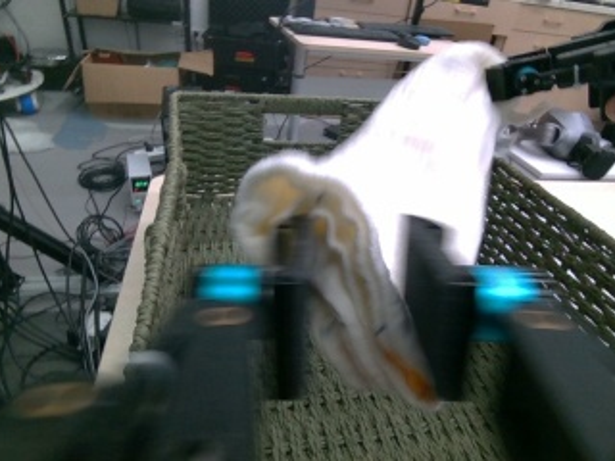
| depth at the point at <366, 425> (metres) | 0.256 |
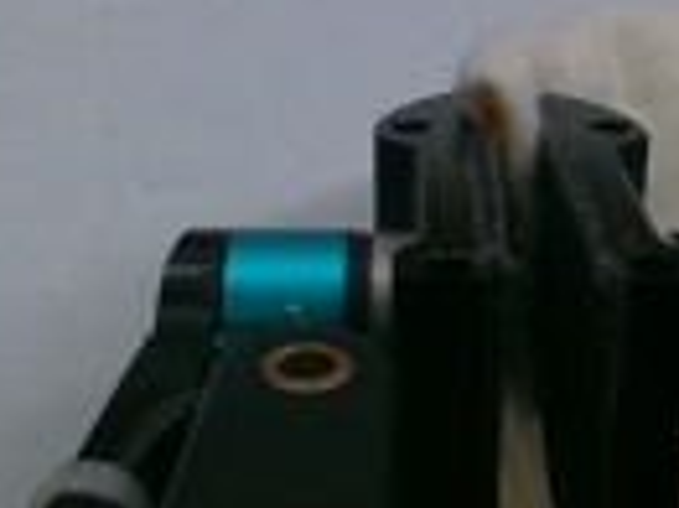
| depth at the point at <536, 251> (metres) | 0.094 |
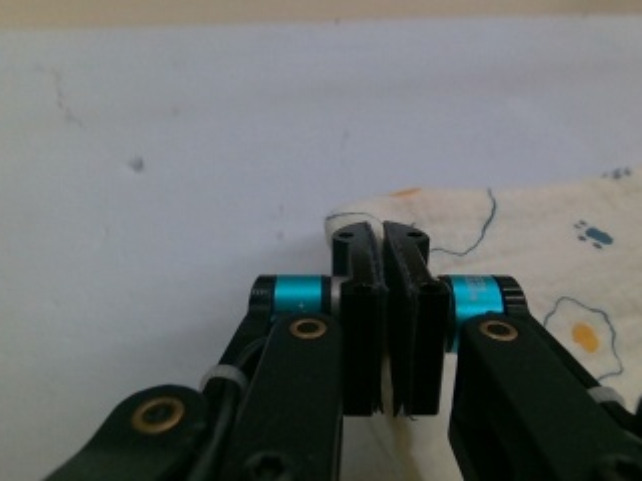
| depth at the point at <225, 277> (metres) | 0.138 |
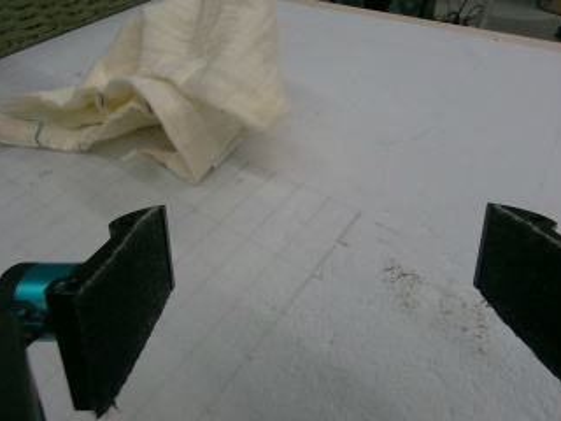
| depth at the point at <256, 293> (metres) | 0.173 |
